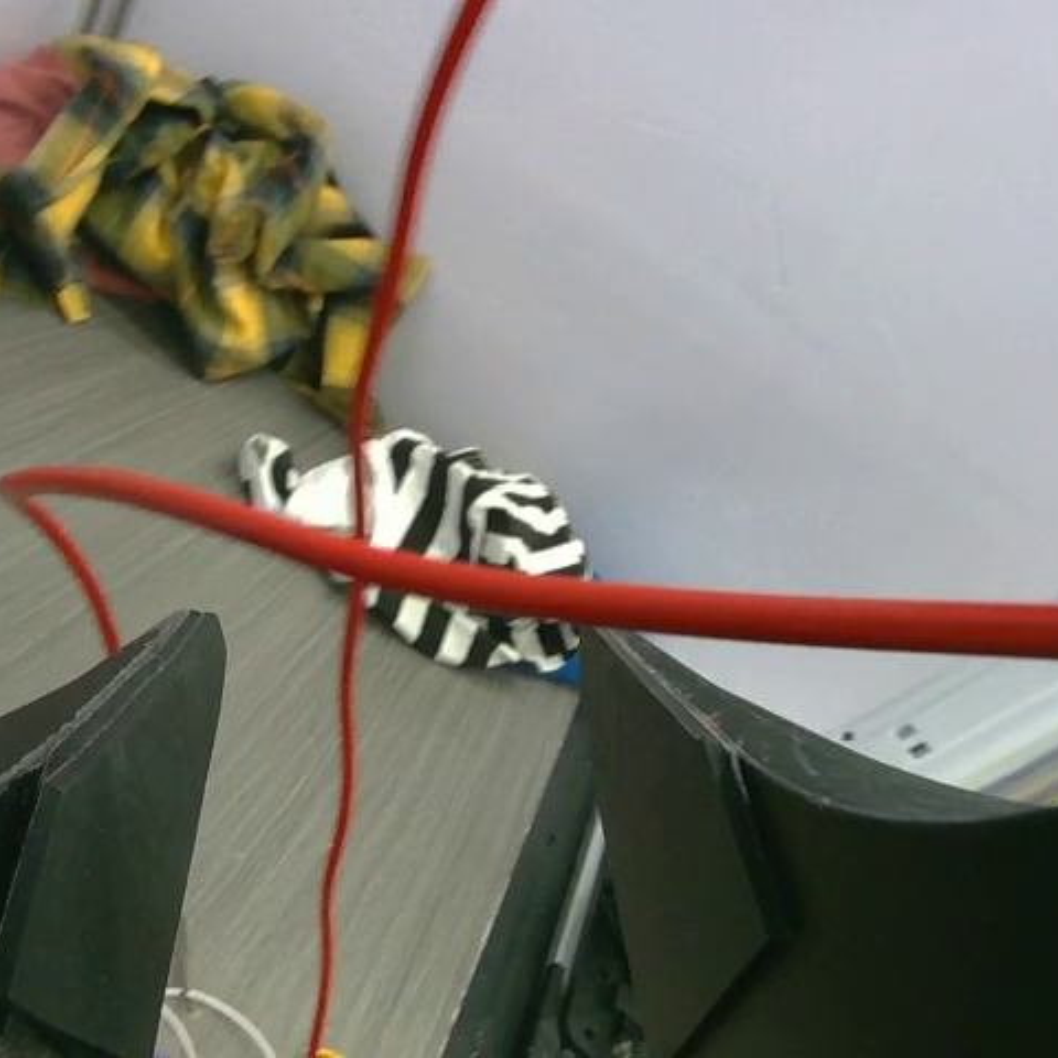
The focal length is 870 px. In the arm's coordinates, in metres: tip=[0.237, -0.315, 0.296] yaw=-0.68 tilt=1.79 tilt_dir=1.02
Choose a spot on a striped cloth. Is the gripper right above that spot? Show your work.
Striped cloth: pixel (444, 505)
Going straight down, the gripper lands: below the image
Error right in the image ~ 0.137 m
Error up in the image ~ 0.385 m
Image right, in the arm's axes = (cos(yaw), sin(yaw)) = (cos(-0.68), sin(-0.68)) = (0.778, -0.629)
Image up, in the arm's axes = (-sin(yaw), cos(yaw)) = (0.629, 0.778)
Move = error right * image right + error up * image up = 0.137 * (0.778, -0.629) + 0.385 * (0.629, 0.778) = (0.349, 0.213) m
New position = tip + move = (0.237, -0.315) + (0.349, 0.213) = (0.586, -0.102) m
Length of the move = sqrt(0.349**2 + 0.213**2) = 0.409 m
Lined up (within 0.02 m)? 0.409 >= 0.02, so no
